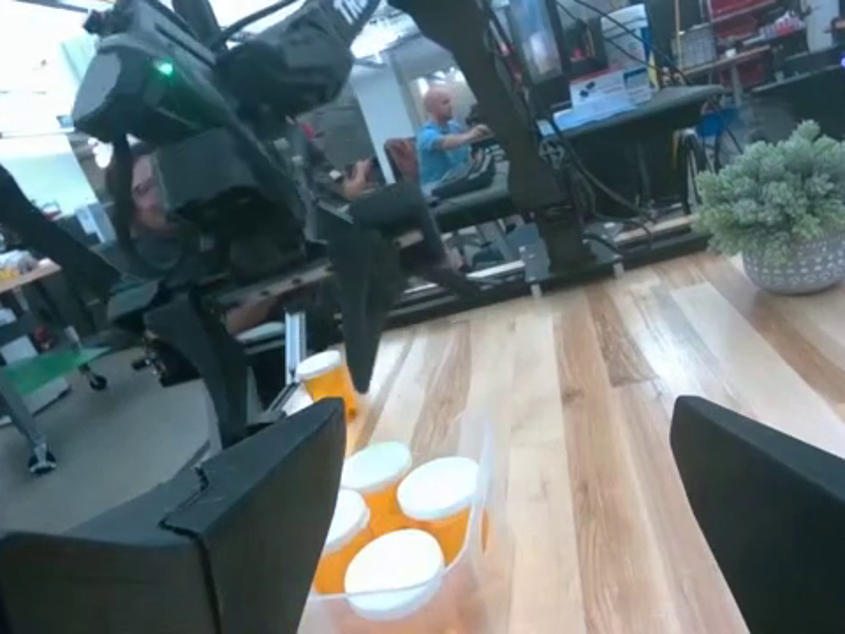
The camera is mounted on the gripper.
Should the arm shift up or down, in the image from its camera, to be aimed at the white cap at [393, 575]?
Down.
Estimate how far the white cap at [393, 575] sits to the left or right of the gripper tips. A rough figure will do.
Left 4 cm.
What left-right shift would put the TCP in line with the spiky green plant? A rough figure will do.
Right 26 cm.
How far does the TCP still need to travel forward to reach the level of the spiky green plant? A rough figure will do.
Roughly 36 cm.
How far is the white cap at [393, 575] from where the picture was taken? A rough figure will do.
Roughly 25 cm.
